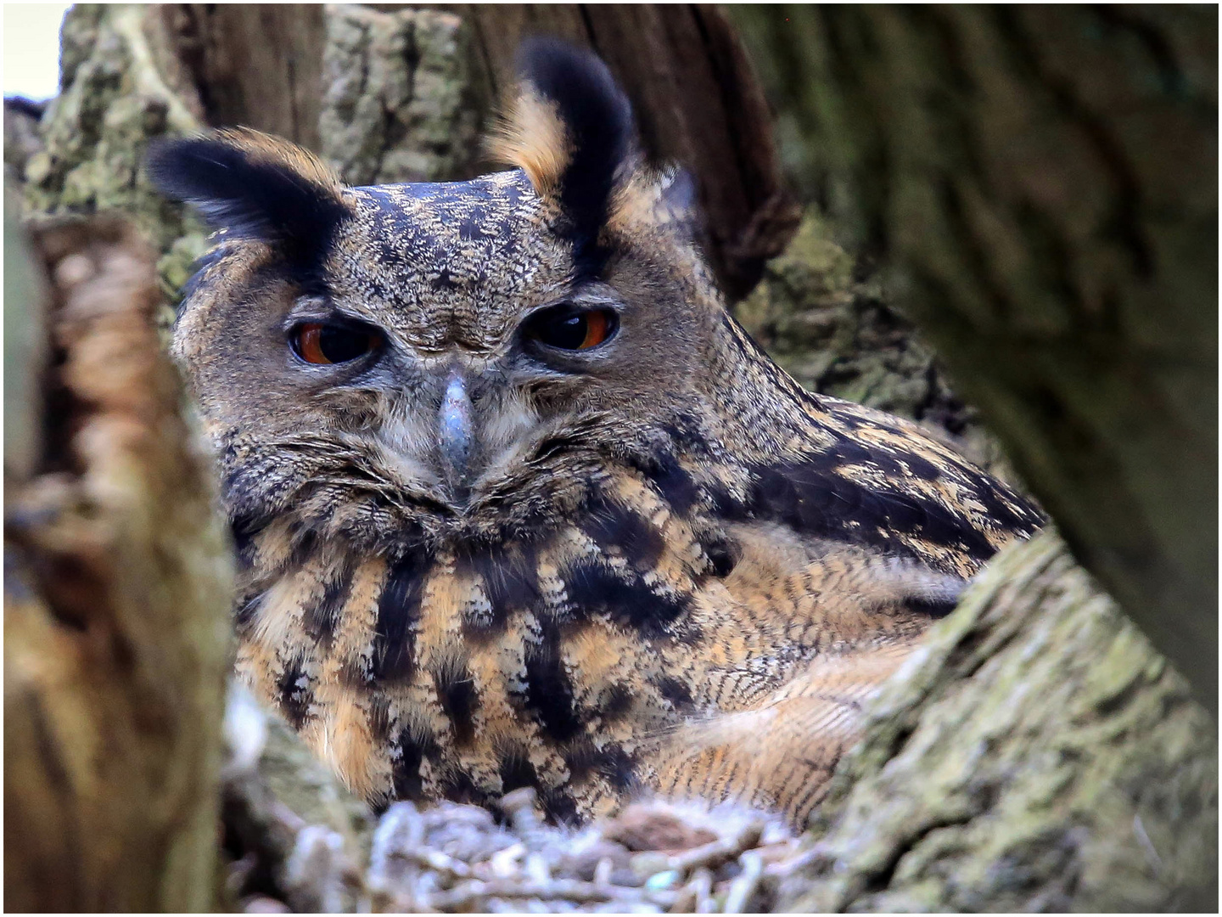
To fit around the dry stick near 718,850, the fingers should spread 0.6cm.
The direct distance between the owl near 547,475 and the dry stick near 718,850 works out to 14.0cm.
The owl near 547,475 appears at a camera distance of 54.2cm.
